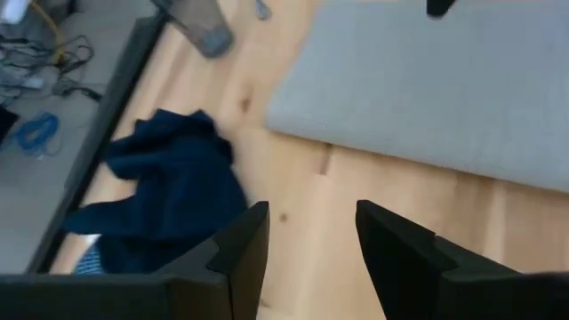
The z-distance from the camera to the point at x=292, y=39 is 17.3 in.
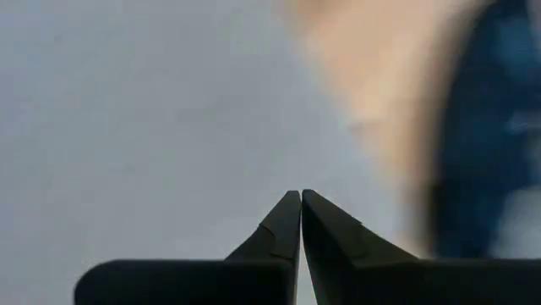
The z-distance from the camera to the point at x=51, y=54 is 5.8 in.
